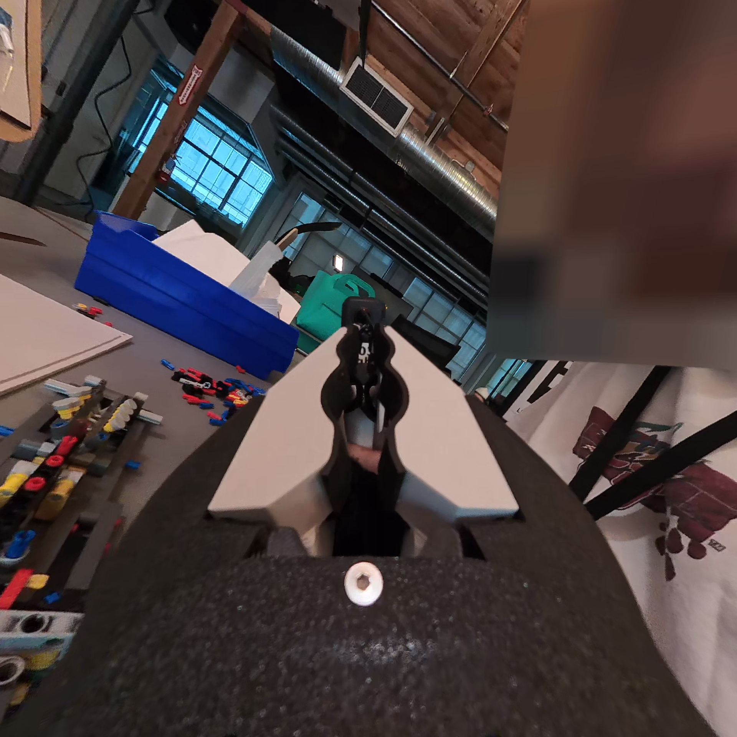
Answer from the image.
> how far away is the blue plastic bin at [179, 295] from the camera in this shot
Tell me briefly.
That's 0.423 m.
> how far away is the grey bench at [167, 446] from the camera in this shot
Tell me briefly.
That's 0.247 m.
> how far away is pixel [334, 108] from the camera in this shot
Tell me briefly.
That's 3.284 m.
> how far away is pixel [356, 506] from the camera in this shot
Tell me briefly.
That's 0.238 m.
